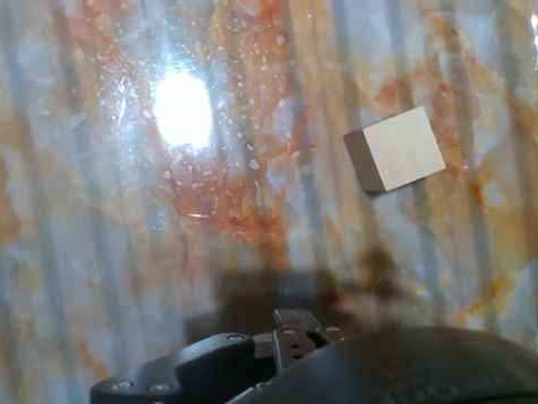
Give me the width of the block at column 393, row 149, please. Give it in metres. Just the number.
0.062
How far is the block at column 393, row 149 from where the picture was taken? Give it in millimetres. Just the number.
379
